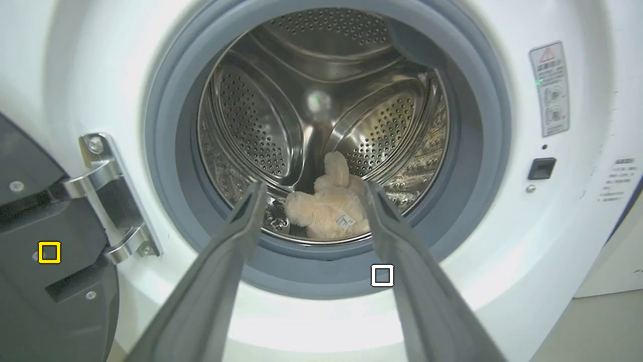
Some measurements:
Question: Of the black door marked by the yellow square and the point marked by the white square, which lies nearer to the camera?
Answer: black door marked by the yellow square

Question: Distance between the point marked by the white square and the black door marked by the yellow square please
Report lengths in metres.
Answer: 0.316

